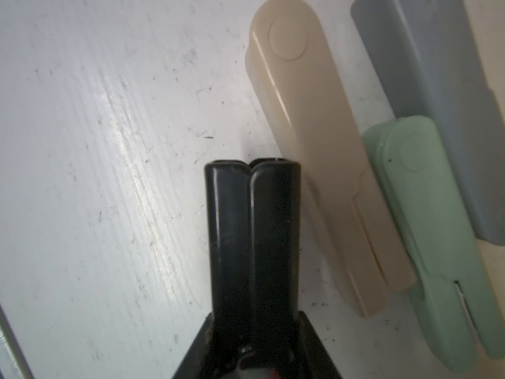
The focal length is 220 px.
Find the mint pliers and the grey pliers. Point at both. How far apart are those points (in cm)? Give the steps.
Mint pliers: pixel (422, 234), depth ≈ 10.9 cm
Grey pliers: pixel (439, 103), depth ≈ 10.1 cm
Gap in the image plane ≈ 5.7 cm
Depth gap = 10.9 − 10.1 = 0.8 cm
Distance = √(gap in the image plane² + depth gap²) = √(5.7² + 0.8²) = 5.8 cm
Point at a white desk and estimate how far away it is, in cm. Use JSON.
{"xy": [78, 172], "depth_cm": 10.9}
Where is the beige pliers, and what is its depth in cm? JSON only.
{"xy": [314, 165], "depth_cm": 9.7}
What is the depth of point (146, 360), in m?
0.126
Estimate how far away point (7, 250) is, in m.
0.110
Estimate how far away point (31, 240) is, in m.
0.110
